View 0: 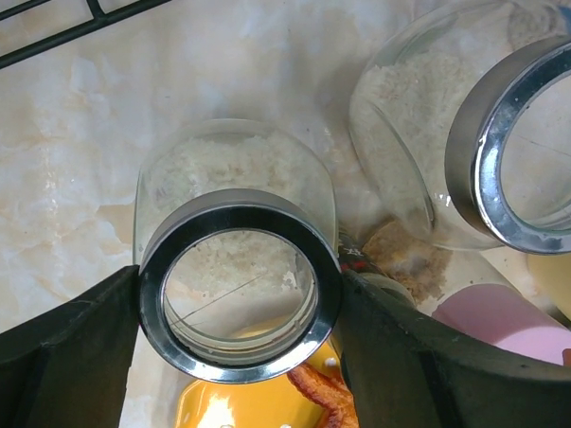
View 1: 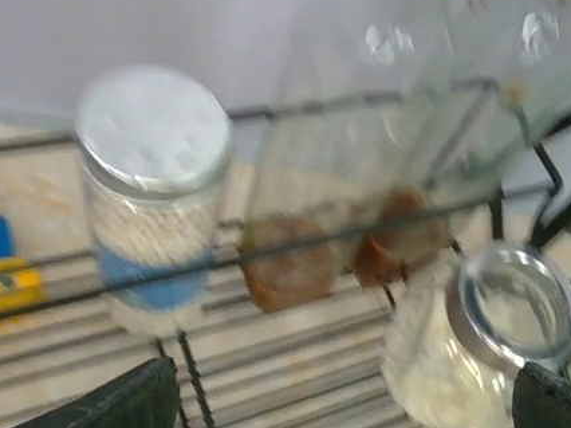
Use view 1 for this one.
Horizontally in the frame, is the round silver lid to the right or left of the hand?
left

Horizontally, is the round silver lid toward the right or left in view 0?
right

